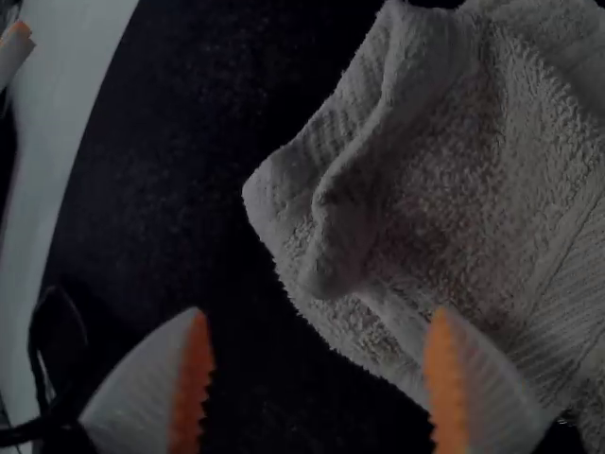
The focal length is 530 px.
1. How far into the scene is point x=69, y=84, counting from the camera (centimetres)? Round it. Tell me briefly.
In camera coordinates, point x=69, y=84 has a depth of 49 centimetres.
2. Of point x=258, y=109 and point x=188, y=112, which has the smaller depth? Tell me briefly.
The nearer to the camera, of point x=258, y=109 and point x=188, y=112, is point x=258, y=109.
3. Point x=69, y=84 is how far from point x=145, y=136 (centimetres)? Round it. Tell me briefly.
The straight-line distance between point x=145, y=136 and point x=69, y=84 is 25 centimetres.
